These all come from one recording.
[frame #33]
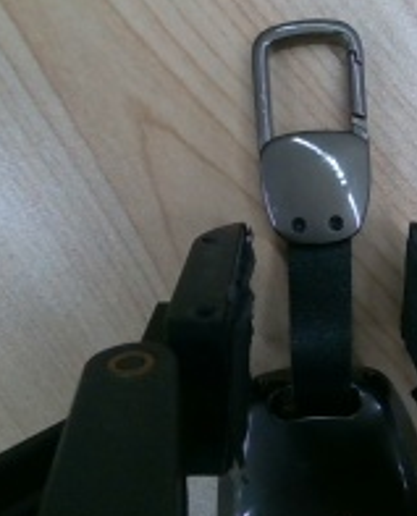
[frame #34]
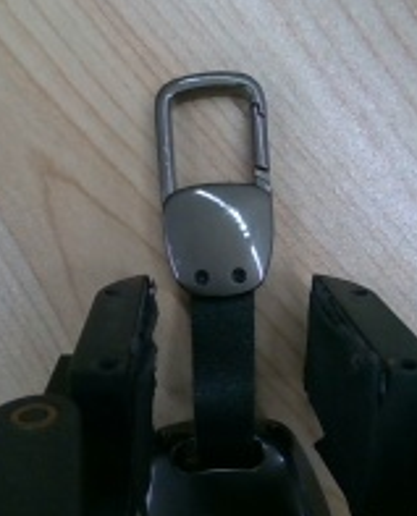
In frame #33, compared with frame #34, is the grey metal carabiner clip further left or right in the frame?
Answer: Right.
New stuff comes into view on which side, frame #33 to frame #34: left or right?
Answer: Right.
